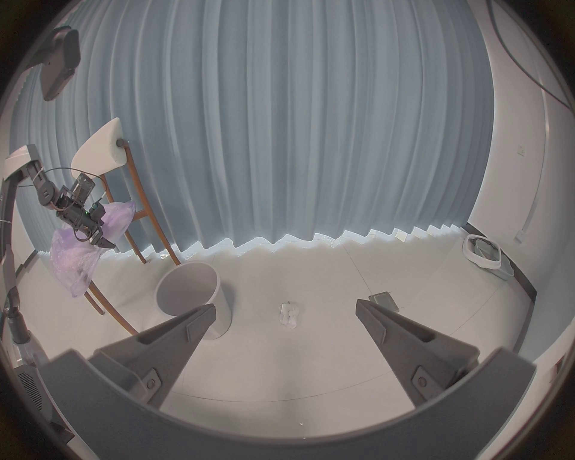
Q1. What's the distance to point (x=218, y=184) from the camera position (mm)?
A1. 733

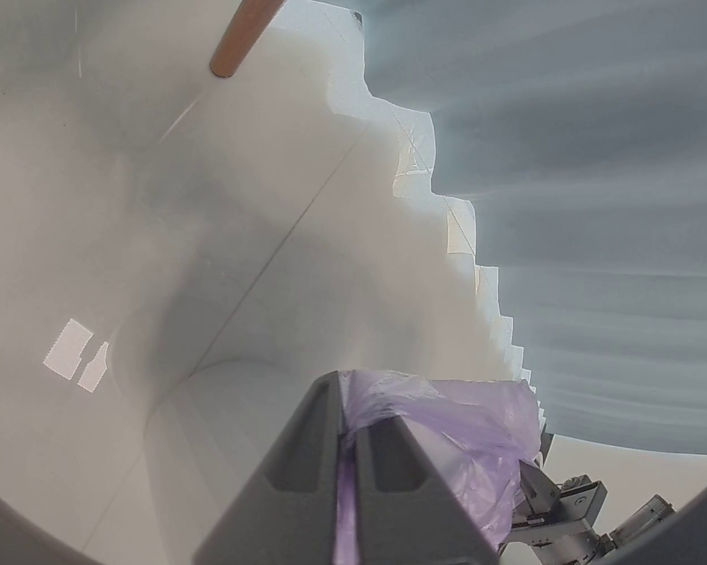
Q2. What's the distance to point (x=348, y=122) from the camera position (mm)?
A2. 348

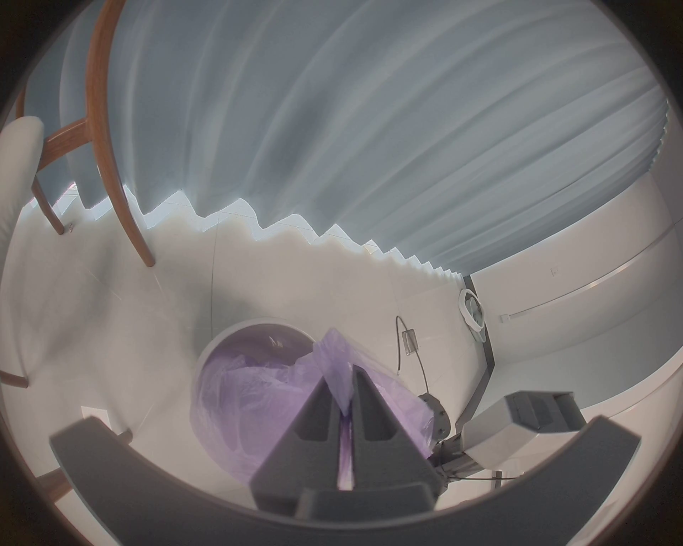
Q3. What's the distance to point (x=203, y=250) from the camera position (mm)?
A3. 440

